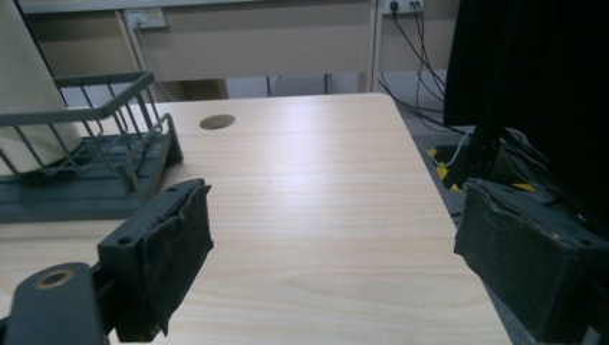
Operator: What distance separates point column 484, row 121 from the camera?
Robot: Point column 484, row 121 sits about 127.6 cm away.
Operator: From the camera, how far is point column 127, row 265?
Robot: Point column 127, row 265 sits about 6.3 cm away.
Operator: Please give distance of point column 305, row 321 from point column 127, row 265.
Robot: It's about 15.5 cm.
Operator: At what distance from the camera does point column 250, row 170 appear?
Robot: Depth: 32.9 cm.
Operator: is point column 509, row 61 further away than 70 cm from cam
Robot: yes
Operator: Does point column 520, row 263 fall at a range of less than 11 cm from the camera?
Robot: yes
